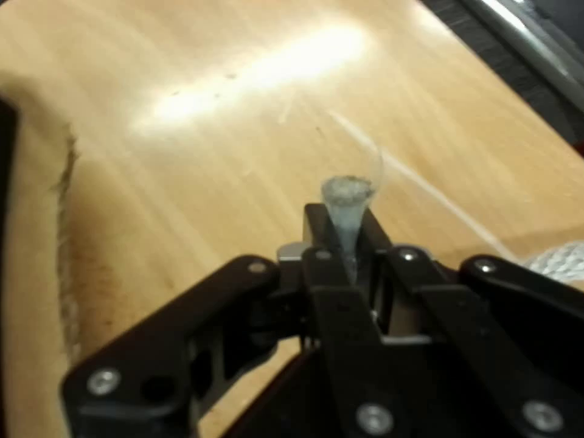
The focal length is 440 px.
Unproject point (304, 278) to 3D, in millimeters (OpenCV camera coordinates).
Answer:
(3, 16, 120)

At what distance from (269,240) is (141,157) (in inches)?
3.07

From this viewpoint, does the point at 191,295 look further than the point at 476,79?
No

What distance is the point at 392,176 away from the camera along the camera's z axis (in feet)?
0.716

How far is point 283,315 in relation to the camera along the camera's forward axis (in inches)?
4.90

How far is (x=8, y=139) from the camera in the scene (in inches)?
6.40

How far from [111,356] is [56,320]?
85 millimetres

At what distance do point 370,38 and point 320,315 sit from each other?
18.1 cm

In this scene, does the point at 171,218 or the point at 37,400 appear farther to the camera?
the point at 171,218

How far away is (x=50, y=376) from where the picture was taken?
153 millimetres

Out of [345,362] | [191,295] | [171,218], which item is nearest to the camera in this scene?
[345,362]

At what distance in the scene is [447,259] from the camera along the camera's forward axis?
211 mm

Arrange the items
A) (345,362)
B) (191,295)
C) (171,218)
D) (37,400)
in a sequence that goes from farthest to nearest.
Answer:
(171,218) → (37,400) → (191,295) → (345,362)

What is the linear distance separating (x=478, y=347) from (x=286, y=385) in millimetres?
38

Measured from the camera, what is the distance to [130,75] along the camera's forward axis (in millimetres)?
229

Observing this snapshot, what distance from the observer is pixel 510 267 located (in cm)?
12.6

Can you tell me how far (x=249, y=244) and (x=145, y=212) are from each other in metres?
0.054

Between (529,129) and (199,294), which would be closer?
(199,294)

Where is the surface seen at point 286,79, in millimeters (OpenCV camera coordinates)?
(-3, -71, 228)

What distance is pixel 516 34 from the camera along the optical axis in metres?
0.266

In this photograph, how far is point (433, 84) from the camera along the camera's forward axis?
0.745 feet

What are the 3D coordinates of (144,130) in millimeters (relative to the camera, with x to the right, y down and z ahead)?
(-76, -45, 223)
